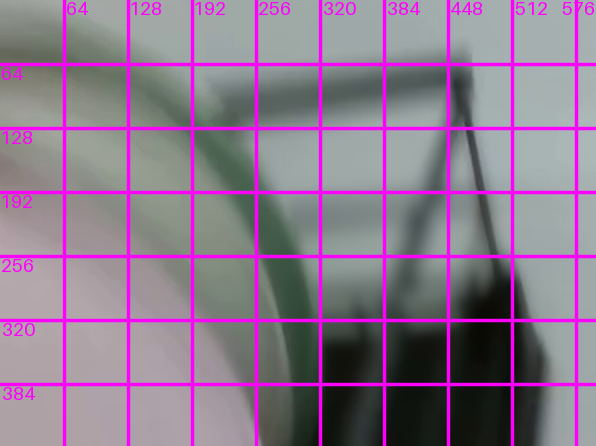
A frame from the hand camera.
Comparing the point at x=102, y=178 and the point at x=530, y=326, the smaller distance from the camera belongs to the point at x=102, y=178.
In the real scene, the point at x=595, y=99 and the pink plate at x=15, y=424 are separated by 368mm, point to point.
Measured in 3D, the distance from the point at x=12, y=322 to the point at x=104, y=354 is 29mm.
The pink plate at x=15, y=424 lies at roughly 346mm from the camera.
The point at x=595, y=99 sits 589mm from the camera.
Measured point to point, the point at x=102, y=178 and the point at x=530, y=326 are 236mm apart.
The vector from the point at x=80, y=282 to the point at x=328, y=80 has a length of 290mm.
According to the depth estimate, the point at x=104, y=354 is 332mm from the camera.
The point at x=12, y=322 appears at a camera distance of 335mm.
